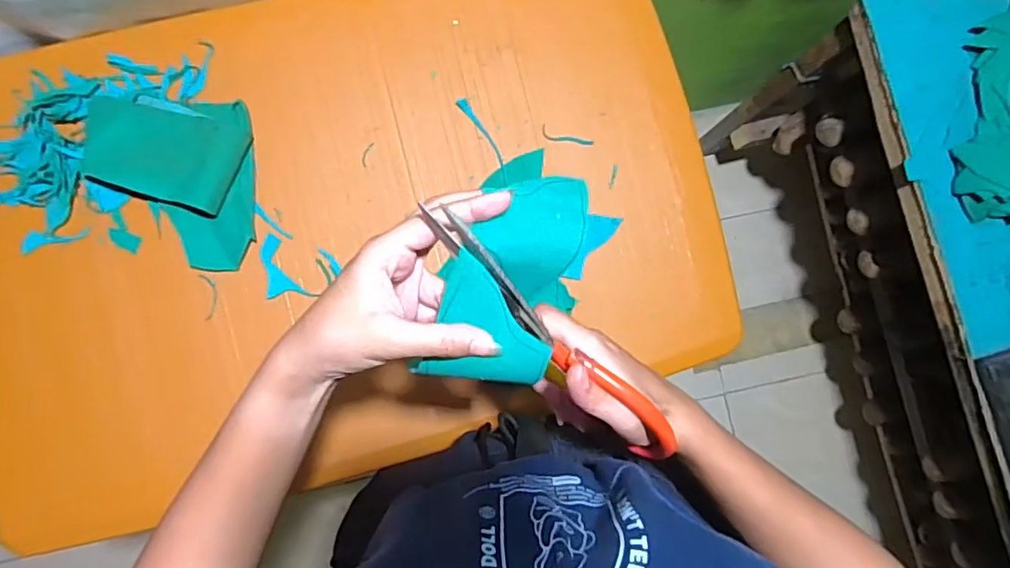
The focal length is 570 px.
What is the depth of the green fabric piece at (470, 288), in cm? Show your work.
Opposite edges: (532, 180), (479, 380)
True size ≈ 11.3 cm
Size in pixels = √((532 - 479)² + (380 - 180)²) = 207 px
Distance from the camera = focal length × true size / size in pixels = 570 × 11.3 / 207 = 31.1 cm
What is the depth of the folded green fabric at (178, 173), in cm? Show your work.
Opposite edges: (195, 103), (195, 268)
True size ≈ 15.9 cm
Size in pixels = 268 - 103 = 165 px
Distance from the camera = focal length × true size / size in pixels = 570 × 15.9 / 165 = 54.9 cm
